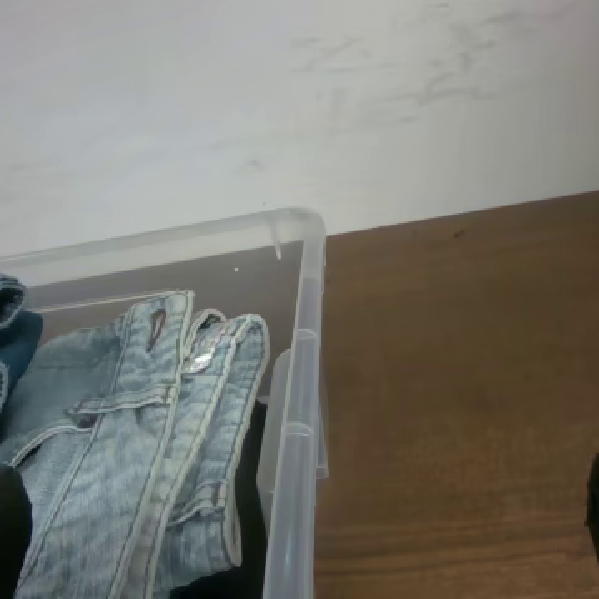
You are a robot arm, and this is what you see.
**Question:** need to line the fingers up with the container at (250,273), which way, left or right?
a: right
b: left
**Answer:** b

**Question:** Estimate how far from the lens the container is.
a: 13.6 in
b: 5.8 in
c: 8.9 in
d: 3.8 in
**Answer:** a

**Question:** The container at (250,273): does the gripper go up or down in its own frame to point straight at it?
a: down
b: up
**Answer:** a

